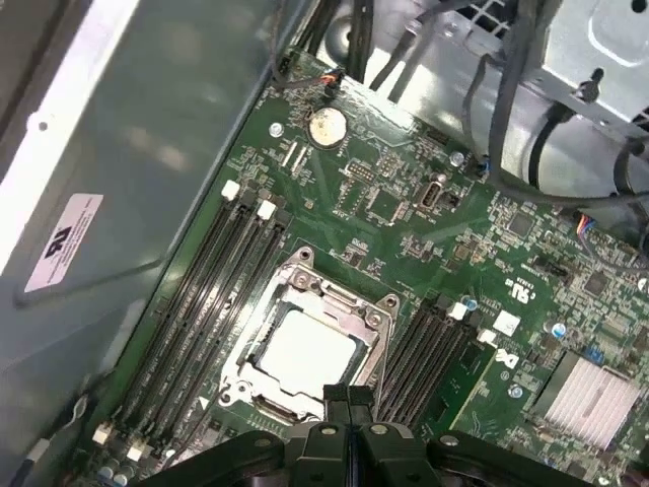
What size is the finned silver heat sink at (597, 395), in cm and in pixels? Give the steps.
True span ~ 4.3 cm
Edges: (574, 436), (610, 373)
Span in the image = sqrt((610 - 574)**2 + (436 - 373)**2) = 73 px
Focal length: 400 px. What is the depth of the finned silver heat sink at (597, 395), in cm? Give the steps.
Depth = focal length * true span / span in the image = 400 * 4.3 / 73 = 23.6 cm
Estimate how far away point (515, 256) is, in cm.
23.3
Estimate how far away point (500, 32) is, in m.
0.223
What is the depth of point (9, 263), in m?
0.077
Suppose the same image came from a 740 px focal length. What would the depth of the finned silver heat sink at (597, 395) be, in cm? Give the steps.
Depth = focal length * true span / span in the image = 740 * 4.3 / 73 = 43.6 cm
